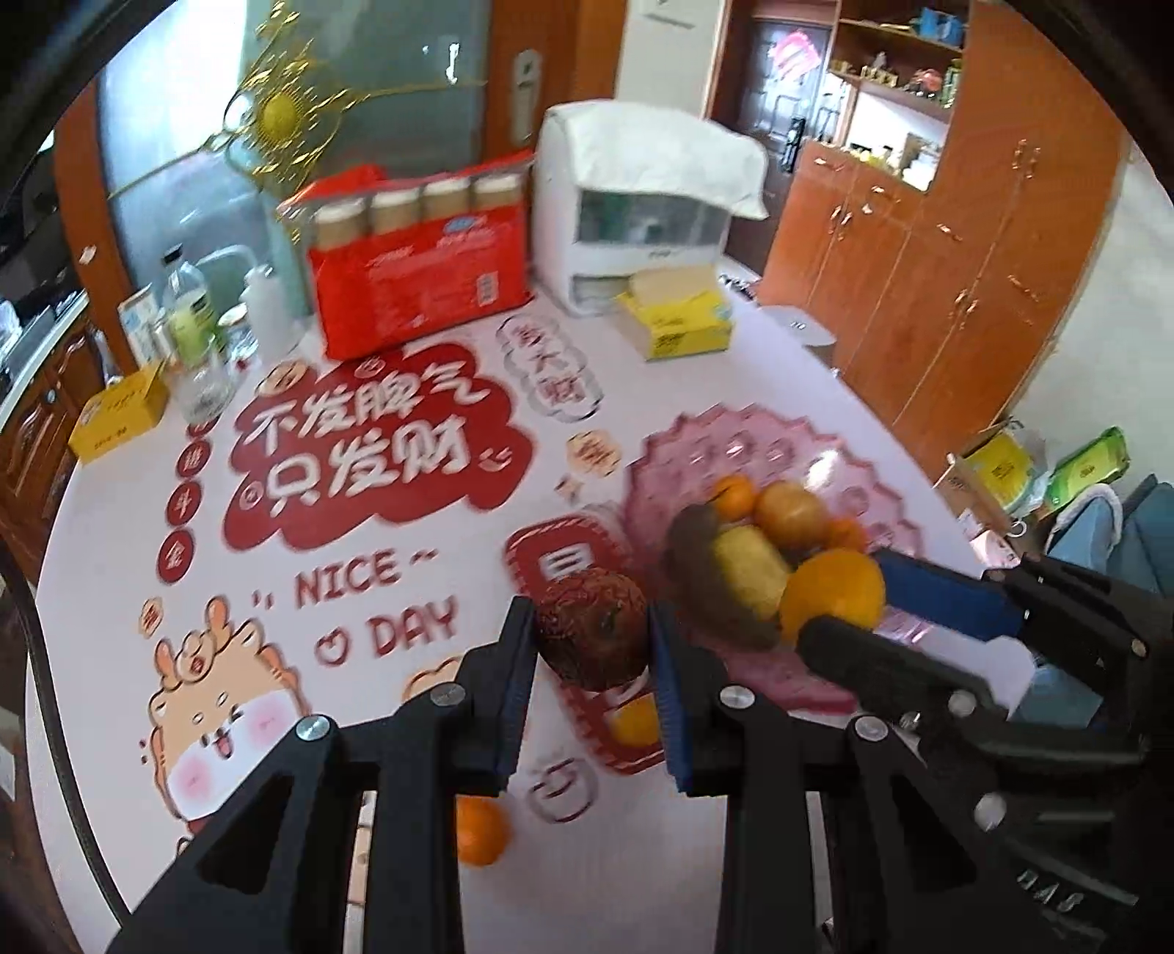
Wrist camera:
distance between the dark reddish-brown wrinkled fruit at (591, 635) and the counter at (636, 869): 0.234 m.
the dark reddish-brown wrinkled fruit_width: 0.028 m.
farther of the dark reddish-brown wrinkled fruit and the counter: The counter.
